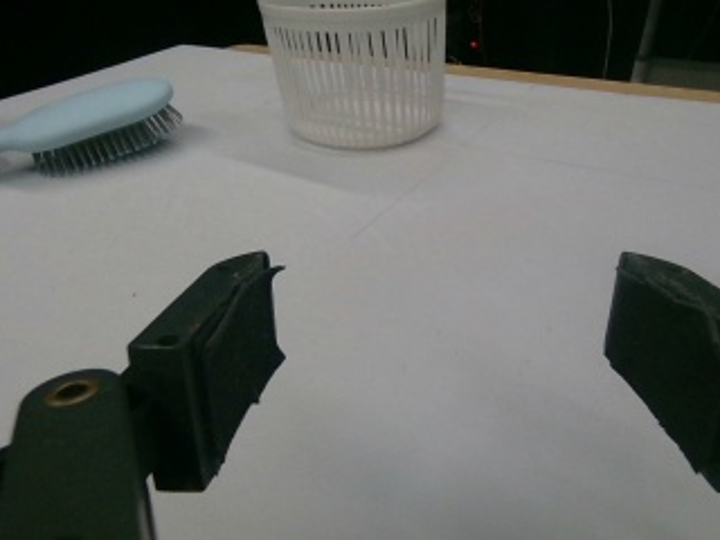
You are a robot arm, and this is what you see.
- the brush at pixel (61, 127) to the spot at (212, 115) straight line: 12.9cm
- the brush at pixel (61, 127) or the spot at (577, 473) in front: The spot at (577, 473)
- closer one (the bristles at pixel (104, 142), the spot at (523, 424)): The spot at (523, 424)
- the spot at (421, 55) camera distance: 31.9cm
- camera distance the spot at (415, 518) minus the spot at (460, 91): -29.5cm
